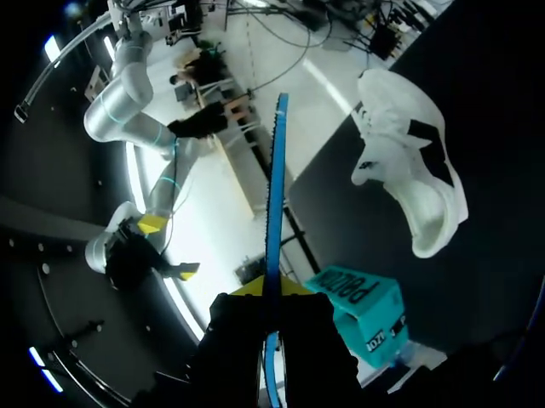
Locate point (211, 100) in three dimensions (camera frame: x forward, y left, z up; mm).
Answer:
(3393, 1400, 2457)

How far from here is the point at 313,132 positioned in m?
1.683

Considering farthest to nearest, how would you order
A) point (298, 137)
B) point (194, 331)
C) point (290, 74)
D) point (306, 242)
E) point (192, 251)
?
point (306, 242), point (192, 251), point (194, 331), point (298, 137), point (290, 74)

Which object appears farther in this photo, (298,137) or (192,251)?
(192,251)

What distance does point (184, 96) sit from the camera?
320.7 cm

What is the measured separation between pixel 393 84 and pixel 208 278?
3253 mm

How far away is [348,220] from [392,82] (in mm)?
414

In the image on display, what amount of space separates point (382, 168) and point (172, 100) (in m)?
4.788

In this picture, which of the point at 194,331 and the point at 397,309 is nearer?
the point at 397,309

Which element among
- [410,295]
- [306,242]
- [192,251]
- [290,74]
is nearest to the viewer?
[410,295]

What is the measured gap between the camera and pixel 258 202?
3.233 metres

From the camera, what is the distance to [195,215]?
9.742 ft

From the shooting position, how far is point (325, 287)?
1.903ft

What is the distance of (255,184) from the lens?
330.0cm

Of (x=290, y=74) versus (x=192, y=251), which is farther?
(x=192, y=251)

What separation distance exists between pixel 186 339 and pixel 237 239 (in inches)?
85.62

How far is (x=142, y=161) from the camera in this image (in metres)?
2.974

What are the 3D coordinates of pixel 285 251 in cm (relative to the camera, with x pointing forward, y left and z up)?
(308.7, -21.9, -74.8)

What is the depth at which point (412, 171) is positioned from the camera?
159mm

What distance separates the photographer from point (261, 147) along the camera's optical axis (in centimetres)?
323.8

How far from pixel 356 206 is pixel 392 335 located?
421 millimetres

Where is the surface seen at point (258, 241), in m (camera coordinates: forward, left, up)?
(3.045, 0.252, -0.572)

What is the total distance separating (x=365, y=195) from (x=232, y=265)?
9.360 feet
